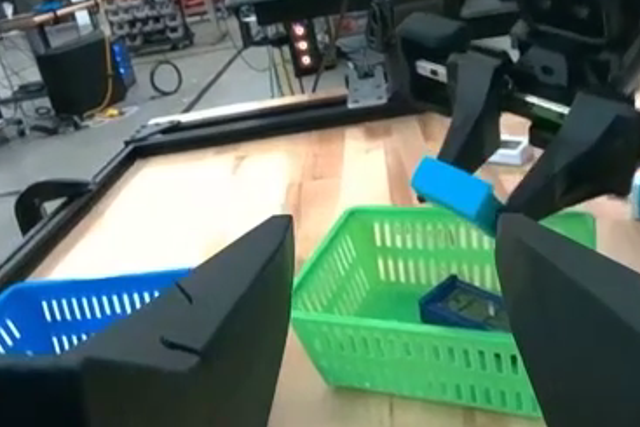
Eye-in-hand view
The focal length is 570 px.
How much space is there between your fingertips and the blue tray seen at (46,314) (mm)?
321 millimeters
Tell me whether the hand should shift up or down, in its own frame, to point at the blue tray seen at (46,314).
down
